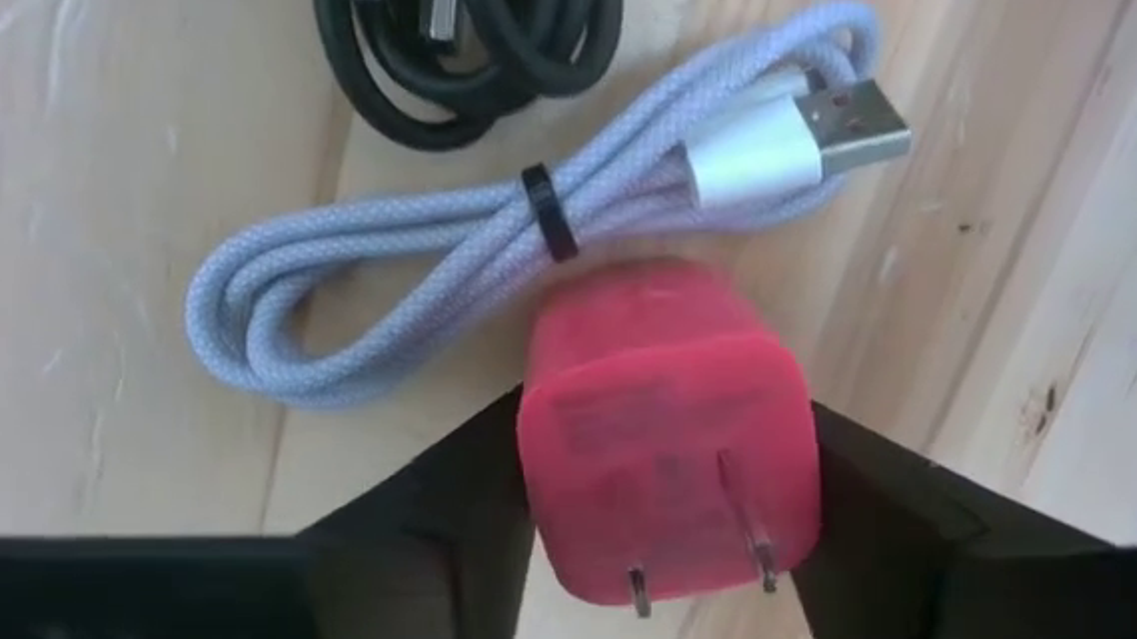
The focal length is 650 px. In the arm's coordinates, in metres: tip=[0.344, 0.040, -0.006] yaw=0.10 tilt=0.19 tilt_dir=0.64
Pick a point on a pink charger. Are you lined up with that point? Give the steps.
Pink charger: pixel (670, 454)
Where the gripper would land: (651, 406)
Error right in the image: about -0.007 m (measured parallel to the ground, though from here the point appears right of the landing spot)
Error up in the image: about 0.010 m (measured parallel to the ground, though from here the point appears below the landing spot)
Image right, in the arm's axes = (cos(yaw), sin(yaw)) = (cos(0.10), sin(0.10)) = (0.995, 0.100)
Image up, in the arm's axes = (-sin(yaw), cos(yaw)) = (-0.100, 0.995)
Move = error right * image right + error up * image up = -0.007 * (0.995, 0.100) + 0.010 * (-0.100, 0.995) = (-0.008, 0.009) m
New position = tip + move = (0.344, 0.040) + (-0.008, 0.009) = (0.336, 0.049) m
Length of the move = sqrt((-0.008)^2 + 0.009^2) = 0.012 m
Lined up (within 0.02 m)? 0.012 < 0.02, so yes
